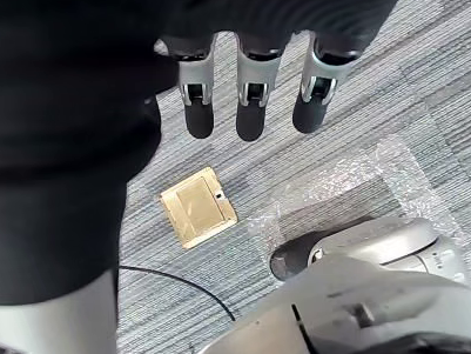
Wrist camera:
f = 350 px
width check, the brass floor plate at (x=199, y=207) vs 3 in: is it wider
Yes.
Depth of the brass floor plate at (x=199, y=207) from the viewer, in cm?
I'd estimate 63.0 cm.
